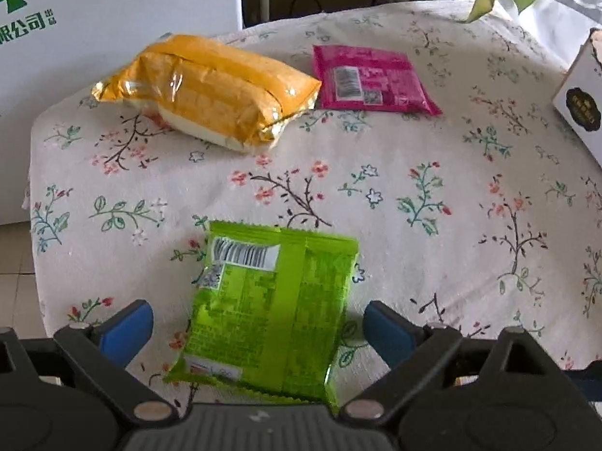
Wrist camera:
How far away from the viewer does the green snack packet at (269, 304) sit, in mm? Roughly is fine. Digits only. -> 146
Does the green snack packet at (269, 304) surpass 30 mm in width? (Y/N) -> Y.
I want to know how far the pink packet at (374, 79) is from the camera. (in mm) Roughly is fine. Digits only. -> 228
